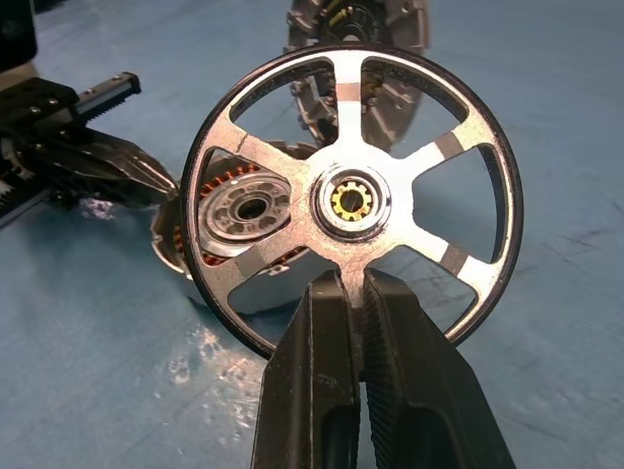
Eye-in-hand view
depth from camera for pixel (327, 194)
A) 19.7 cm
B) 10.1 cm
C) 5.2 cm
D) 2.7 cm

B

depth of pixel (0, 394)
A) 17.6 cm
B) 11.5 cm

A

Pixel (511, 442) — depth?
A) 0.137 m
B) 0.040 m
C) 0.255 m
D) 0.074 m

A

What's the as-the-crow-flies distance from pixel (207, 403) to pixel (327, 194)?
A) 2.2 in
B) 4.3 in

B

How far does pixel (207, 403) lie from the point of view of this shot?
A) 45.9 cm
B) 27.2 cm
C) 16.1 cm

C

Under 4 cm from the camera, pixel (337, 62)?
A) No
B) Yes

A

